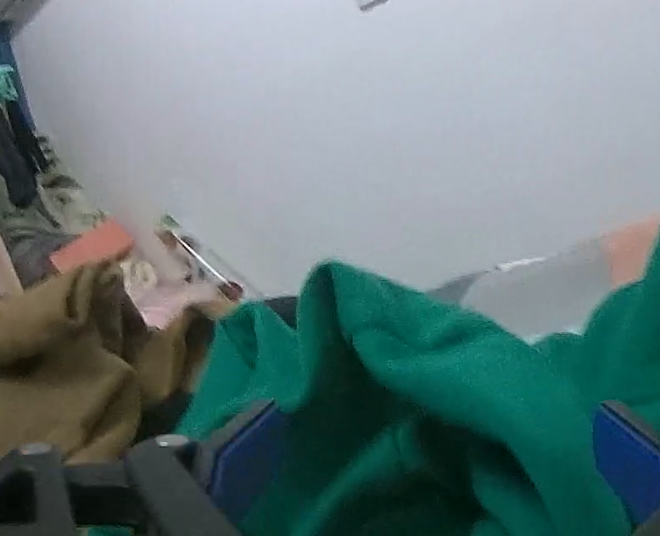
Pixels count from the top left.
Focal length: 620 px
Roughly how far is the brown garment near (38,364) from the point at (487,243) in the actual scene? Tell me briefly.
Estimated: 4.0 ft.

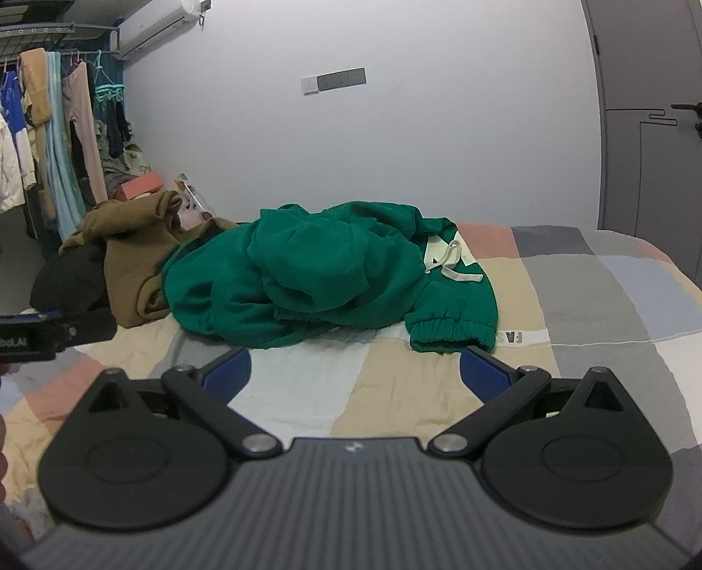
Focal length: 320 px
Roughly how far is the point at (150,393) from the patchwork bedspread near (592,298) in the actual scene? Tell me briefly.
Estimated: 1.8 ft.

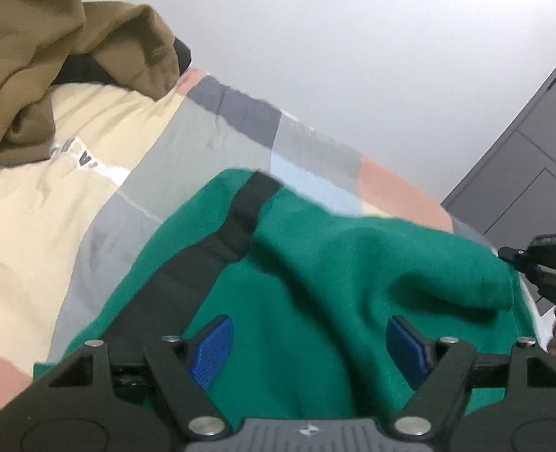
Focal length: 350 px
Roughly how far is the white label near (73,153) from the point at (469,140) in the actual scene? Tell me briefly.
Estimated: 5.7 ft.

